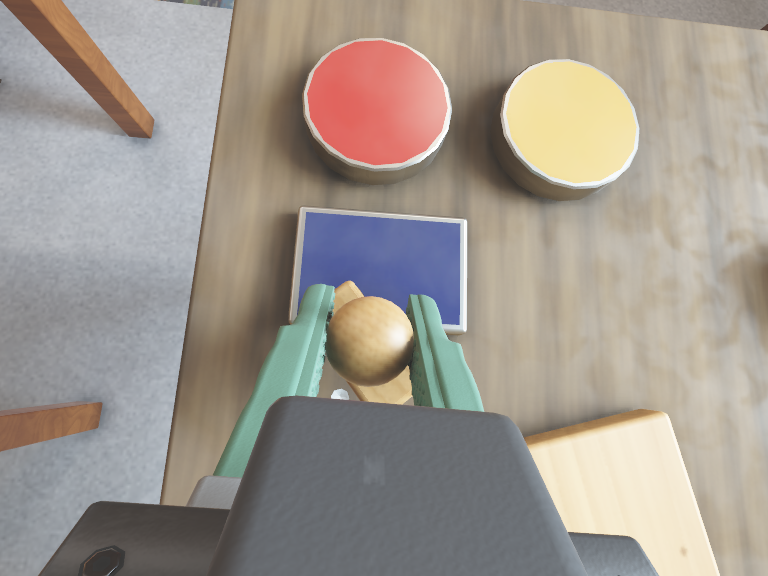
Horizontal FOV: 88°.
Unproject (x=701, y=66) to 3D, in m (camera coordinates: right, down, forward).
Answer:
(0.229, -0.160, 0.289)

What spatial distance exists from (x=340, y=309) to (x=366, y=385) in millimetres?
27

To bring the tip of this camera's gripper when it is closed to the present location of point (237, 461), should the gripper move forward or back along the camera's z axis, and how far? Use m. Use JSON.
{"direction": "back", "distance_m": 0.091}

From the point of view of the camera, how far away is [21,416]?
65.1 cm

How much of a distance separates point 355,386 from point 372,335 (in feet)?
0.209

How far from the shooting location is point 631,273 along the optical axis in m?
0.253

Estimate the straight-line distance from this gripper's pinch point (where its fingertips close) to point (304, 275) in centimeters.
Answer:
6.7

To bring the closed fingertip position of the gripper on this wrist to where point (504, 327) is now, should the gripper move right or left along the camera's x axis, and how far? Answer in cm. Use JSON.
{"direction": "right", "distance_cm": 7.8}

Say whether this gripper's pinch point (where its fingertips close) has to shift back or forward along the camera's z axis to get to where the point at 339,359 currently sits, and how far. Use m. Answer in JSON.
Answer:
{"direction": "back", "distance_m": 0.039}

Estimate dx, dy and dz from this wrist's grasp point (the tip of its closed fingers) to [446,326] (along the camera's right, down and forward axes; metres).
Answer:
(0.041, 0.013, 0.055)

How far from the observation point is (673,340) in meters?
0.247

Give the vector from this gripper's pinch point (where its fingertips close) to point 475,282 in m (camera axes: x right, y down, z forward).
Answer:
(0.061, -0.012, 0.074)

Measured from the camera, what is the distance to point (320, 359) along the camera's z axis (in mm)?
124

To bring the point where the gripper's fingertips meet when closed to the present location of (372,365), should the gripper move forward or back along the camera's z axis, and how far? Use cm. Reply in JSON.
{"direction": "back", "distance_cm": 4.0}

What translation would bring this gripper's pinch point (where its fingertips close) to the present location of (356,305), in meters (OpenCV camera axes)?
(-0.003, -0.002, -0.035)

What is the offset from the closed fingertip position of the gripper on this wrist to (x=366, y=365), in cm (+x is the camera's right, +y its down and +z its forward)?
(0.0, 1.6, -4.0)

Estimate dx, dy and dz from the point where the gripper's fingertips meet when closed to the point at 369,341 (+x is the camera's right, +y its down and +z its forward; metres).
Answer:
(0.001, 0.009, -0.042)

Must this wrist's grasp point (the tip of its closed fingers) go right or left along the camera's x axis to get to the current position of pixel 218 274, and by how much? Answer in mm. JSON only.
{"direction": "left", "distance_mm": 89}

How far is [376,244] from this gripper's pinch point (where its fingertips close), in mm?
69
